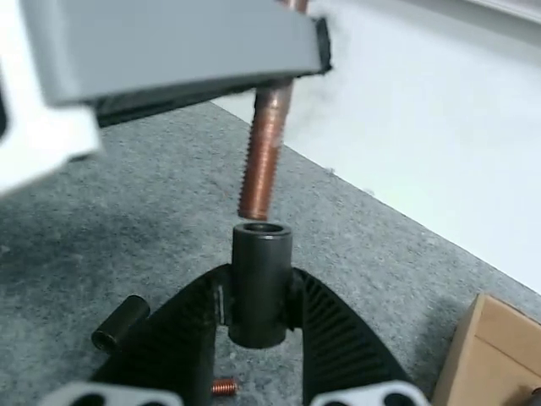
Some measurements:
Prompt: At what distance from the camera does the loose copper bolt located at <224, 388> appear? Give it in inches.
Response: 8.8 in.

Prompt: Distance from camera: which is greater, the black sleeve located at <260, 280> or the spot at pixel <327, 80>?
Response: The spot at pixel <327, 80>.

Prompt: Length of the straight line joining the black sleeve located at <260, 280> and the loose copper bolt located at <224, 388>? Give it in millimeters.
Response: 137 mm.

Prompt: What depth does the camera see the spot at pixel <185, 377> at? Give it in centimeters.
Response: 8.0 cm.

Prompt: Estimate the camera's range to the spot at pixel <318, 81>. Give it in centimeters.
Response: 51.0 cm.

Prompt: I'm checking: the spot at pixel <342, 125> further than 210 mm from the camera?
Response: Yes.

